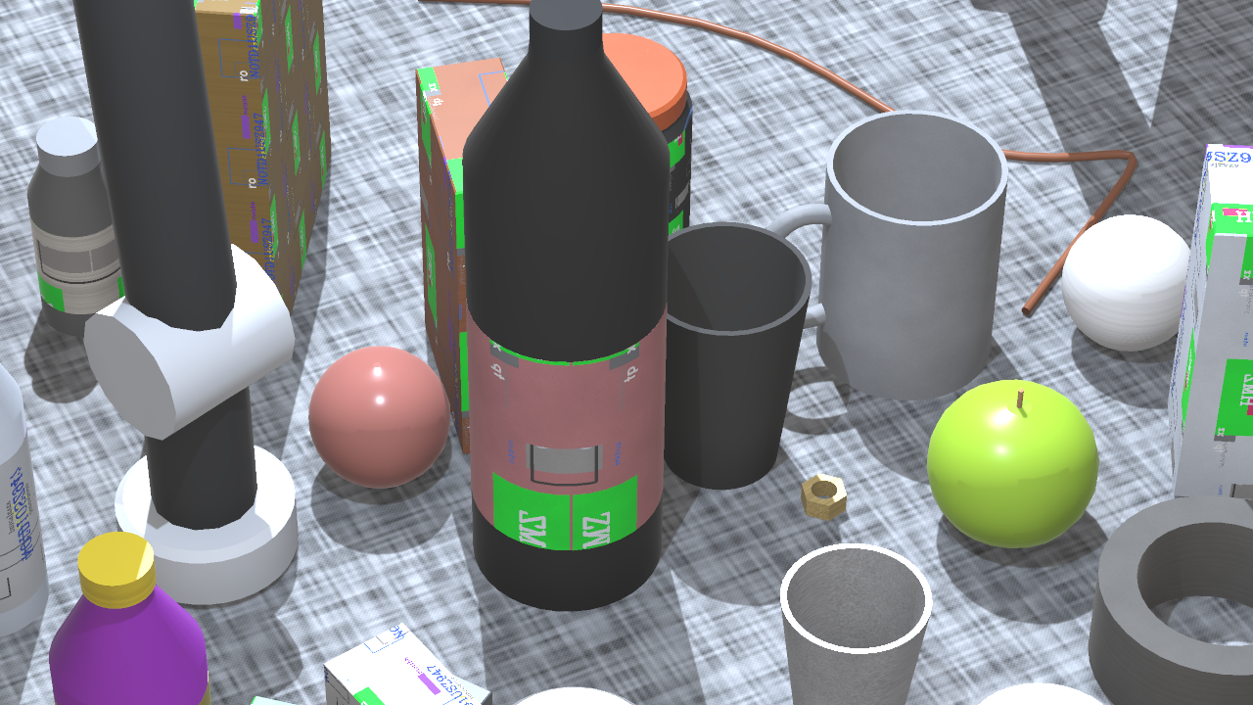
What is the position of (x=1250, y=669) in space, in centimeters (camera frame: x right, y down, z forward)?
(27.0, 13.7, 157.3)

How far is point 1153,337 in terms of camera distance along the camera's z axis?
1.76m

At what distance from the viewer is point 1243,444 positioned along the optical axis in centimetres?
169.3

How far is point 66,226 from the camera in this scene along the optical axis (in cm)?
174.7

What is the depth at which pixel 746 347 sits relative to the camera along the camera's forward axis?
5.396 ft

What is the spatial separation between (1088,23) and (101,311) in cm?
65.4

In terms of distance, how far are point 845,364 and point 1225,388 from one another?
0.20 m

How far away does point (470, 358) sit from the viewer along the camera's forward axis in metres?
1.60

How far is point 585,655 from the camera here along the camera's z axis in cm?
164.1

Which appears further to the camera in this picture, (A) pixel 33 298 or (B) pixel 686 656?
(A) pixel 33 298

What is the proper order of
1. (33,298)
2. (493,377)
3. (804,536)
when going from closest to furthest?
(493,377)
(804,536)
(33,298)

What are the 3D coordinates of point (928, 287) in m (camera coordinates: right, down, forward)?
(0.143, -0.031, 1.718)

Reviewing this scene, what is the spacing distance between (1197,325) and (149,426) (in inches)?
18.72

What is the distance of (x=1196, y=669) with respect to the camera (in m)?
1.57

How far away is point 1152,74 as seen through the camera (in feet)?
6.42

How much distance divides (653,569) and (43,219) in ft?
1.13

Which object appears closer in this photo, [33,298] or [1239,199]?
[1239,199]
